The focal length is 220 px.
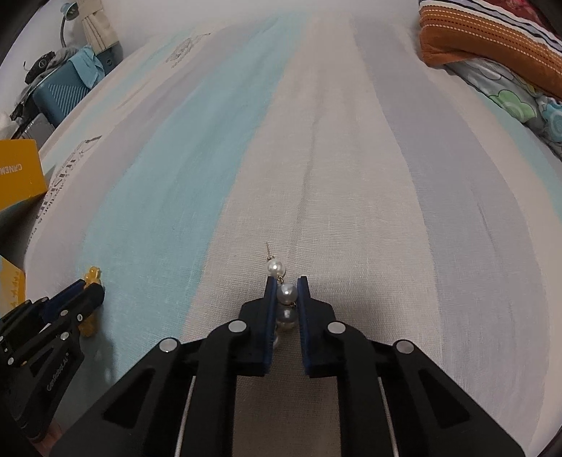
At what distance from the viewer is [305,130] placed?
8.08 inches

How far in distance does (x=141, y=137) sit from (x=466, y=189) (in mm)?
386

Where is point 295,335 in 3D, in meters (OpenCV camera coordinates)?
(0.007, 0.056, 0.107)

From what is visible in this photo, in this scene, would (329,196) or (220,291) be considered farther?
(329,196)

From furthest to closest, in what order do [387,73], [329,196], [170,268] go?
[387,73], [329,196], [170,268]

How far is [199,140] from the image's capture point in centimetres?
21.4

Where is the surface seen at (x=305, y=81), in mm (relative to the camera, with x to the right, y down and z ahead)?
(33, -216, 276)

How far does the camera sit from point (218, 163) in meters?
0.189

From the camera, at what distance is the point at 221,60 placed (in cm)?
38.1

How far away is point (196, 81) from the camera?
33.1 cm

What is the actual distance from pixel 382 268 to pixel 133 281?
16.9cm

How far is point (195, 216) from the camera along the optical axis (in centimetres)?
15.8

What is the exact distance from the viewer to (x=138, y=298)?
0.411ft

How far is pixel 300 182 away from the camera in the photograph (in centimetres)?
16.6

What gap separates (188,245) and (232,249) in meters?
0.034

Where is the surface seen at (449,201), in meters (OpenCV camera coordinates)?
(0.139, -0.022, 0.144)

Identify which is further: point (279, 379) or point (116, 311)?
point (116, 311)

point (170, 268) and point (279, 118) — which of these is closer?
point (170, 268)

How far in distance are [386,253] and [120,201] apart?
236mm

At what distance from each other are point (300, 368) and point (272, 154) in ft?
0.538

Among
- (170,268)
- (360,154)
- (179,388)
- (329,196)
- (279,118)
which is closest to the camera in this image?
(179,388)

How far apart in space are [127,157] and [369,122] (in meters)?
0.292

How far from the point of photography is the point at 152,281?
132mm
